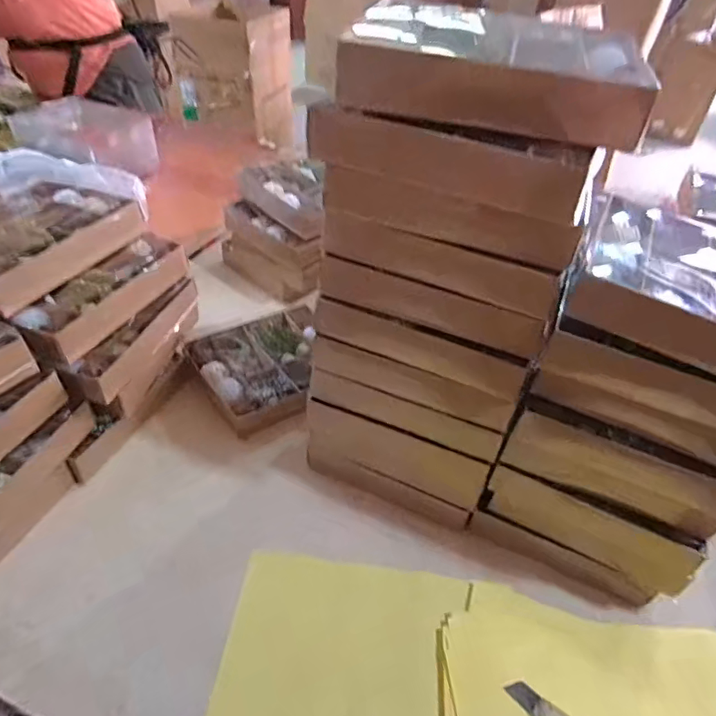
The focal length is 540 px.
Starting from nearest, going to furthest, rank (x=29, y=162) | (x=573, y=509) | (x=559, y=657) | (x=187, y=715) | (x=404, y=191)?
(x=404, y=191)
(x=187, y=715)
(x=559, y=657)
(x=573, y=509)
(x=29, y=162)

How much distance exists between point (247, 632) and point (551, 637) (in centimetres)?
30.7

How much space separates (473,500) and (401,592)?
0.125m

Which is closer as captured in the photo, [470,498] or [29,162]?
[470,498]

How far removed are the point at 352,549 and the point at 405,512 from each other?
0.078m

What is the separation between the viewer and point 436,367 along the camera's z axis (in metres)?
0.506

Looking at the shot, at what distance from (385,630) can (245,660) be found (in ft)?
0.464

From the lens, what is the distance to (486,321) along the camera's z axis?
475 millimetres

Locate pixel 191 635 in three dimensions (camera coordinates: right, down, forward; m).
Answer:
(-0.160, 0.267, 0.509)

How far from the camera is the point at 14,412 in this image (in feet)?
1.766

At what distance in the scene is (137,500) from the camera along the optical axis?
26.72 inches

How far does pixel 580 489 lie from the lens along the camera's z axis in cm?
52.0

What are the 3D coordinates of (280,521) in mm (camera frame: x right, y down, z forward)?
(-85, 181, 589)

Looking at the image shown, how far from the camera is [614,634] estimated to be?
0.537 m

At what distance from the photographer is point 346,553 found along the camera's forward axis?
1.921ft

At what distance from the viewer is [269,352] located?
29.89 inches

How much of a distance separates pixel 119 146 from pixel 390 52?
0.919m

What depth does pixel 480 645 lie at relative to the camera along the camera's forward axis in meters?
0.514

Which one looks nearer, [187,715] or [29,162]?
[187,715]

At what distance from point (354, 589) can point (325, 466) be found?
0.146 metres

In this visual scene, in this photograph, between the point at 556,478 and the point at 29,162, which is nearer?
the point at 556,478

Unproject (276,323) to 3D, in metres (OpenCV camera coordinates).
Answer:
(-0.123, -0.051, 0.823)

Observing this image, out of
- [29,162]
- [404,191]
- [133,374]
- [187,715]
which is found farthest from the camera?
[29,162]
